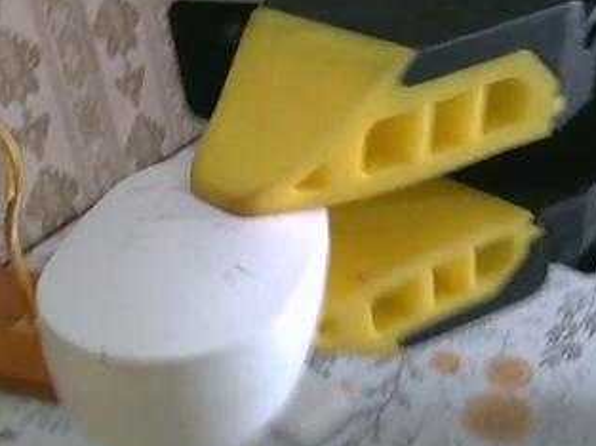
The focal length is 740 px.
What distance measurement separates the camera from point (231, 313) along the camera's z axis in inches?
3.98

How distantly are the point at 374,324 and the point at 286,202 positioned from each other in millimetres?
39

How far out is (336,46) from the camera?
12.0 centimetres

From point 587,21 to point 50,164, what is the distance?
65.1 cm

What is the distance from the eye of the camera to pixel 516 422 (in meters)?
0.423

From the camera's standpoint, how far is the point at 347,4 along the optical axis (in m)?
0.130

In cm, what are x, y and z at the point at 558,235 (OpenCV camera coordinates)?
(5.5, 0.3, 15.8)

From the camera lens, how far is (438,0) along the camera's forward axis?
0.128 m

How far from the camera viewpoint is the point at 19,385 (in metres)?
0.493

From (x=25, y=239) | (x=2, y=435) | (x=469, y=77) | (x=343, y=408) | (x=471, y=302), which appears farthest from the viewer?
(x=25, y=239)

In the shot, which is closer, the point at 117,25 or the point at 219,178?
the point at 219,178

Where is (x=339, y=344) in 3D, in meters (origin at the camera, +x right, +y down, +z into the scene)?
(0.008, 0.023, 0.143)

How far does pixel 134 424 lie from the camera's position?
0.340ft

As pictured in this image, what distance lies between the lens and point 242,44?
130 millimetres

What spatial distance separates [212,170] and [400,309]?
0.050m

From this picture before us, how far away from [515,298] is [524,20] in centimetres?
6.6

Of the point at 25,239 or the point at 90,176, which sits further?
the point at 90,176

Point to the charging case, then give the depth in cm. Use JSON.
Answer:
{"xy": [176, 326], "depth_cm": 9.9}
